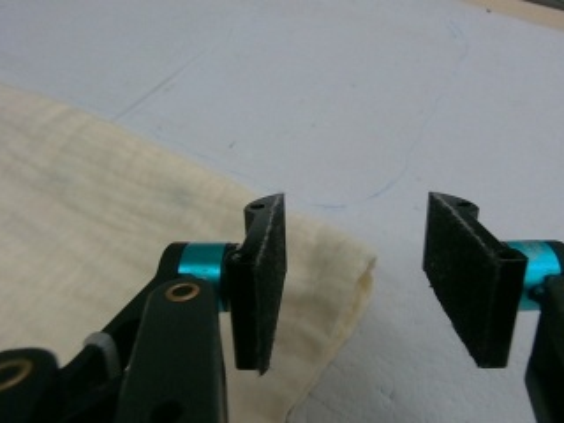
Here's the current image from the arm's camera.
### Compute the depth of the spot at pixel x=453, y=365 in camera coordinates.
12.0 cm

### Compute the depth of the spot at pixel x=337, y=203 in camera coordinates.
16.0 cm

### Compute the depth of the spot at pixel x=547, y=312 in camera coordinates.
6.2 cm

### Compute the depth of the spot at pixel x=376, y=96 in camera coordinates.
19.9 cm

### Compute the depth of the spot at pixel x=221, y=143 in camera coordinates.
18.3 cm

### Compute the depth of the spot at pixel x=147, y=78 in camera coordinates.
21.4 cm

### What's the distance from my viewpoint to the spot at pixel x=120, y=258?
15.0 cm

